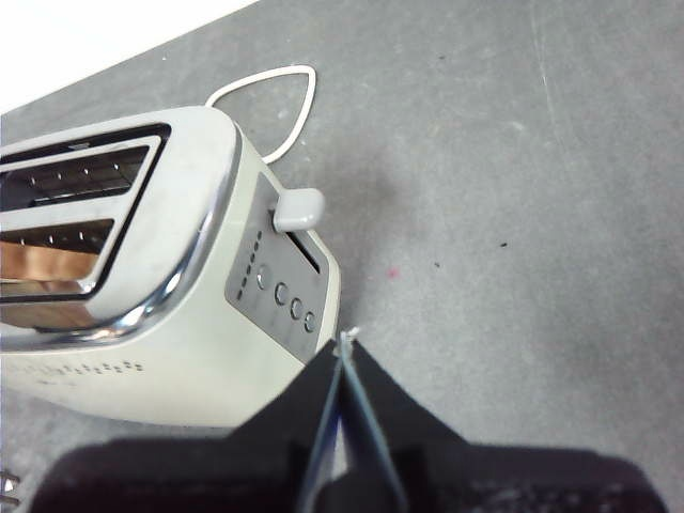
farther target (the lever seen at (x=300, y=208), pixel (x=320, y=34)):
Pixel (x=320, y=34)
